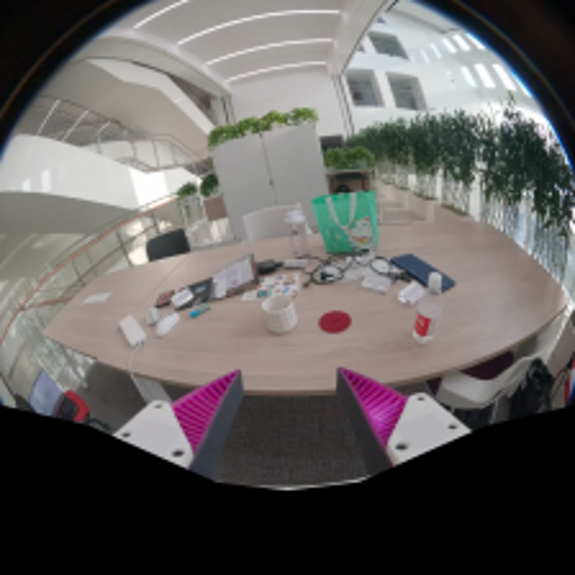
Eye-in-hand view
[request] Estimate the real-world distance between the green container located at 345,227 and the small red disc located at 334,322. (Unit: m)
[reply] 0.46 m
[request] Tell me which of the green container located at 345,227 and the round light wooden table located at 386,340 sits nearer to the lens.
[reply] The round light wooden table
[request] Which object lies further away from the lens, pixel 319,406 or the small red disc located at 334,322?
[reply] Pixel 319,406
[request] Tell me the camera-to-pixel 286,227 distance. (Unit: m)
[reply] 1.42 m
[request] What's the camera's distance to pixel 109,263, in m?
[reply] 3.22 m
